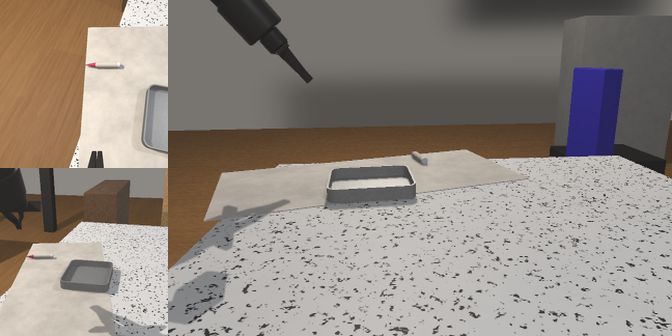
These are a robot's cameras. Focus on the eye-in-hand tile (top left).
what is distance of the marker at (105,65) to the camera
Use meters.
The marker at (105,65) appears at a camera distance of 0.374 meters.
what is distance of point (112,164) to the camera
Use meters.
Point (112,164) appears at a camera distance of 0.289 meters.
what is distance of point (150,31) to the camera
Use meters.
Point (150,31) appears at a camera distance of 0.416 meters.
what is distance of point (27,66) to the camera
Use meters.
Point (27,66) appears at a camera distance of 1.235 meters.
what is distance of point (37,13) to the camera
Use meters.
Point (37,13) appears at a camera distance of 1.486 meters.
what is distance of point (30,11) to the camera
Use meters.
Point (30,11) appears at a camera distance of 1.510 meters.
